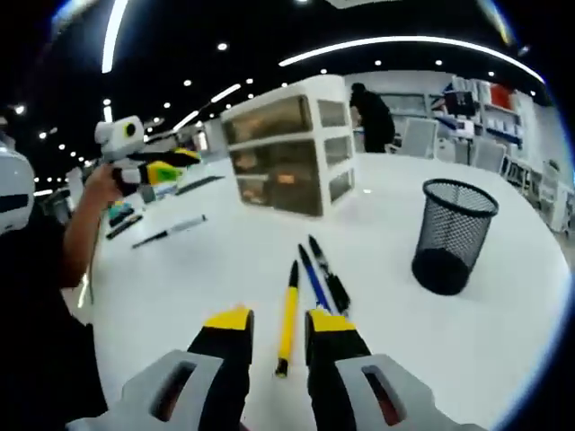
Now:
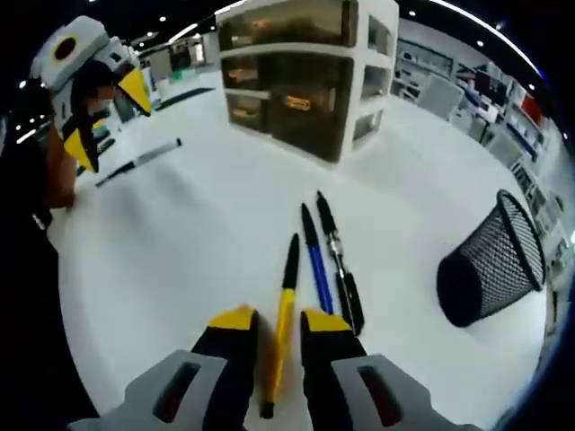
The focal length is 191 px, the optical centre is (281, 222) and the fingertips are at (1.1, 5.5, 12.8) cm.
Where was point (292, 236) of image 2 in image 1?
[293, 262]
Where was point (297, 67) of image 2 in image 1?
[281, 153]
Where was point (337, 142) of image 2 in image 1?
[318, 201]
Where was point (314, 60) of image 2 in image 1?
[289, 146]
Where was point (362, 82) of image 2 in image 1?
[325, 153]
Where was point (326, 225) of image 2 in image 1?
[315, 252]
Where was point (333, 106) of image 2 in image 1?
[310, 176]
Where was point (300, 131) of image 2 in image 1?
[294, 200]
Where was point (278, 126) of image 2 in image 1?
[277, 199]
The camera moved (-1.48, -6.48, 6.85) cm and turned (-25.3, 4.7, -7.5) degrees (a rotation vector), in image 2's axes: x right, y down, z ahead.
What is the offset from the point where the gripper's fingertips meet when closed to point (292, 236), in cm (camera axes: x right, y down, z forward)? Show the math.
Same point in image 1: (293, 262)
Lens distortion: small
Without the rotation = (293, 262) rotated by (25.3, -4.7, 7.5) degrees = (277, 177)
Shift in y = 177 - 236 = -59 px
Pixels from centre = 177 - 222 = -45 px
Depth = (focal length * move down - pixels from centre * move ahead) / shift = (191 * (-6.48) - (-45) * 6.85) / (-59) = (-1237.68 - (-308.25)) / (-59) = -929.43 / (-59) = 15.8 cm
Right of the camera = (x - centre x) * depth / focal length = (292 - 281) * 15.8 / 191 = 0.9 cm
Down from the camera = (y - centre y) * depth / focal length = (236 - 222) * 15.8 / 191 = 1.2 cm
From the fingertips = (right, down, depth) - fingertips = (0.9, 1.2, 15.8) - (1.1, 5.5, 12.8) = (-0.2, -4.3, 3.0) cm
Between the fingers? no
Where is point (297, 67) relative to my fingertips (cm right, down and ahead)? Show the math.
Same point in image 1: (281, 153)
Lens distortion: too large to triangulate
Depth: about 15.6 cm
Right of the camera: about 1.7 cm
Down from the camera: about -16.8 cm
From the fingertips = (right, down, depth) - fingertips = (1.7, -16.8, 15.6) - (1.1, 5.5, 12.8) = (0.6, -22.3, 2.8) cm
Between the fingers? no
